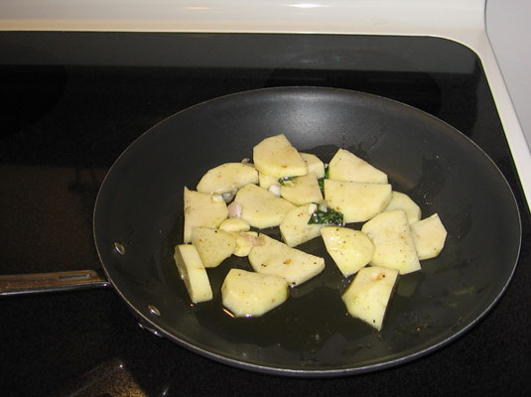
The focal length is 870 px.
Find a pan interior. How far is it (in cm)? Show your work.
Pixel: (315, 302)
Edges: (94, 221), (517, 239)
Size in the image = sqrt((517 - 94)^2 + (239 - 221)^2) = 423 px
Real size: about 29.9 cm
Depth = focal length * real size / size in the image = 870 * 29.9 / 423 = 61.5 cm
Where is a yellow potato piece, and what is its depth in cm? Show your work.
Pixel: (252, 293)
Edges: (221, 293), (288, 292)
Size in the image = sqrt((288 - 221)^2 + (293 - 292)^2) = 67 px
Real size: about 4.5 cm
Depth = focal length * real size / size in the image = 870 * 4.5 / 67 = 58.4 cm
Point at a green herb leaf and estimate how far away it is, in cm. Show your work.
Pixel: (327, 217)
Edges: (310, 217), (342, 216)
Size in the image = sqrt((342 - 310)^2 + (217 - 216)^2) = 32 px
Real size: about 2.4 cm
Depth = focal length * real size / size in the image = 870 * 2.4 / 32 = 65.2 cm
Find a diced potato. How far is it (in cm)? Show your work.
Pixel: (284, 261)
Edges: (250, 252), (321, 271)
Size in the image = sqrt((321 - 250)^2 + (271 - 252)^2) = 73 px
Real size: about 5.1 cm
Depth = focal length * real size / size in the image = 870 * 5.1 / 73 = 60.8 cm
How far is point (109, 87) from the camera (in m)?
0.762
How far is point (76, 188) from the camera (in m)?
0.669
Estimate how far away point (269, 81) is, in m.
0.748
